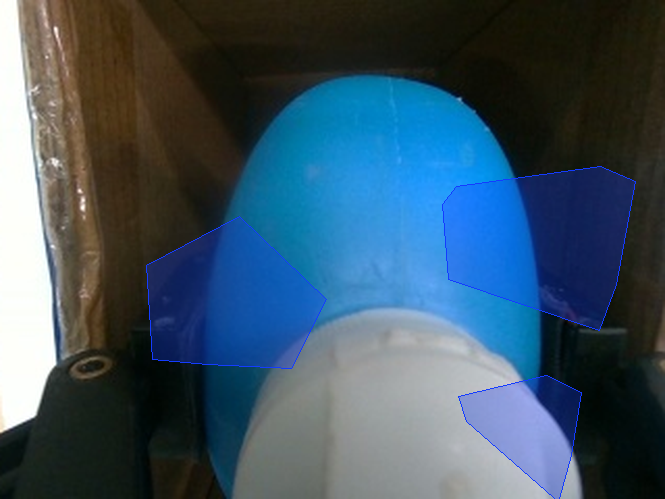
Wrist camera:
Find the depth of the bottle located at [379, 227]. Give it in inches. 2.6
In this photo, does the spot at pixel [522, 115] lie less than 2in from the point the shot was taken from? No.
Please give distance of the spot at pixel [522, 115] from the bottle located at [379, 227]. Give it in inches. 2.2
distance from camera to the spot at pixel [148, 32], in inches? 3.8
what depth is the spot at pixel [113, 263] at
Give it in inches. 3.1
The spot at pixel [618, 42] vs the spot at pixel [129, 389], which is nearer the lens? spot at pixel [129, 389]
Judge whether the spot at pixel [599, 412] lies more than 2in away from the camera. Yes.
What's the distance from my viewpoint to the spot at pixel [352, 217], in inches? 2.6
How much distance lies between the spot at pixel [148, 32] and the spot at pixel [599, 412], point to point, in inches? 4.5
